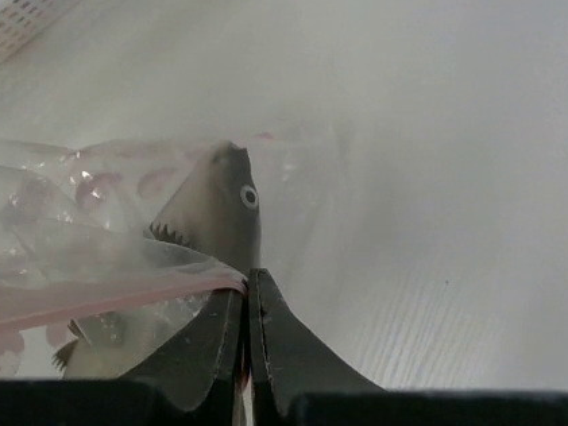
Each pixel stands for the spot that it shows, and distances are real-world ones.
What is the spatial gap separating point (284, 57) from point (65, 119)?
16.5cm

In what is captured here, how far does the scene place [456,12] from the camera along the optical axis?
14.76 inches

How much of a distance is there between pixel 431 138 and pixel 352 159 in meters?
0.056

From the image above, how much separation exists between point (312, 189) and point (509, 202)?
0.438 ft

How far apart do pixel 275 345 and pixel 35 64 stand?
1.205 ft

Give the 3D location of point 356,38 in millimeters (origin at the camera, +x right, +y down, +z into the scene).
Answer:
(51, -124, 376)

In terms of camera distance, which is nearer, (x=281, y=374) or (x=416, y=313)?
(x=281, y=374)

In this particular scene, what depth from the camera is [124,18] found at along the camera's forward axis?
0.382 metres

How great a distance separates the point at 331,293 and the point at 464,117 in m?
0.152

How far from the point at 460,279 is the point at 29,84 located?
1.109ft

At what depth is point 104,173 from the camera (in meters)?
0.356

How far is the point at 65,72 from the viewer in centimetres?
38.0

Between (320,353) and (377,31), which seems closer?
(320,353)

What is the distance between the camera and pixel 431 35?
374 mm

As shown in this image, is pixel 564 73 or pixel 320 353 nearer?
pixel 320 353

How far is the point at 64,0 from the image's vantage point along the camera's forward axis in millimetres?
358

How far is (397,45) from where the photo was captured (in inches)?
14.74

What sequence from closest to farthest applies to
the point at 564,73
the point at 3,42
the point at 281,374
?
the point at 281,374 → the point at 3,42 → the point at 564,73

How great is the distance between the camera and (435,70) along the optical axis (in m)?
0.372

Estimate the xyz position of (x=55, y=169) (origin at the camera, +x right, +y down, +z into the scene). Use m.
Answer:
(-0.155, -0.030, 0.352)

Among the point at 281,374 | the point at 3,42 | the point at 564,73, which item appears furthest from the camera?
the point at 564,73

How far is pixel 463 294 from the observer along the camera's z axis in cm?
36.0

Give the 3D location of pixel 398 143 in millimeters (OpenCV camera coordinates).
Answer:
(79, -48, 369)
